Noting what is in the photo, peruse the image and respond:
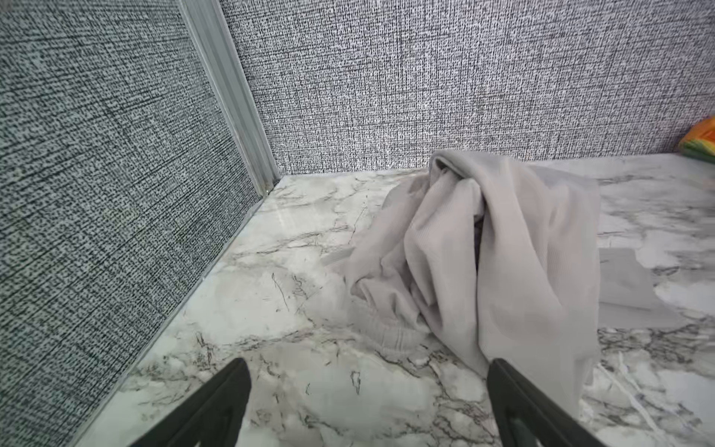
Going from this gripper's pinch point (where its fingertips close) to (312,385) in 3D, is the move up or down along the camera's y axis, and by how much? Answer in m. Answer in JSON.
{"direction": "down", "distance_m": 0.063}

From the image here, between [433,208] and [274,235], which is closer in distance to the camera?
[433,208]

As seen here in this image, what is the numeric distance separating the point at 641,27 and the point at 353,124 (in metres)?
0.427

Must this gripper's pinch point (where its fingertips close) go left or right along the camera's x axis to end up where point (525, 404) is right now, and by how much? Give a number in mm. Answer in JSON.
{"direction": "right", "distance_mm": 43}

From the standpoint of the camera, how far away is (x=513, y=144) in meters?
0.444

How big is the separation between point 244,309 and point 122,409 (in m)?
0.106

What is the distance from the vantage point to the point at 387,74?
0.418 metres

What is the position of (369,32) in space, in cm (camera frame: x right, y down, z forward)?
(0.4, -28.6, 39.0)

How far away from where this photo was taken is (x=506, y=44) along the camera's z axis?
0.375m

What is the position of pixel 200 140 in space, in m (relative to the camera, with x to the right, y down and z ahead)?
(-0.257, -0.126, 0.383)

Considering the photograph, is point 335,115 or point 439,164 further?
point 335,115

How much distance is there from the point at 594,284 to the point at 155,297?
439mm

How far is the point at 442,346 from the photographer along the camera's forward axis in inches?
8.00

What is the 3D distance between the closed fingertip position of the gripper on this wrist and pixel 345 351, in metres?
0.127

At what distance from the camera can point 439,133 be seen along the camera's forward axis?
17.91 inches

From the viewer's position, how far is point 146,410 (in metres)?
0.195

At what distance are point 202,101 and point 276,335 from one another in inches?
14.31

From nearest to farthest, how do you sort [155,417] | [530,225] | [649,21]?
[530,225] → [155,417] → [649,21]

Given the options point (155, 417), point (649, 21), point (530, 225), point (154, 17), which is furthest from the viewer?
point (649, 21)

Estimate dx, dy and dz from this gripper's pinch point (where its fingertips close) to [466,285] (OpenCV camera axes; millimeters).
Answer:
(64, -17, 65)

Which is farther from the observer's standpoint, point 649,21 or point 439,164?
point 649,21

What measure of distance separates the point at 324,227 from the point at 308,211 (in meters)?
0.055

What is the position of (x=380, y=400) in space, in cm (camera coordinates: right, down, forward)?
(0.9, 11.6, 18.0)

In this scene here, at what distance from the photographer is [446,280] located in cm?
15.6

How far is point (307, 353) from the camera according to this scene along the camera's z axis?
213 millimetres

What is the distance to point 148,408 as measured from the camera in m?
0.196

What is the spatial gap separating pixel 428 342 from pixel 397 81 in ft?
1.267
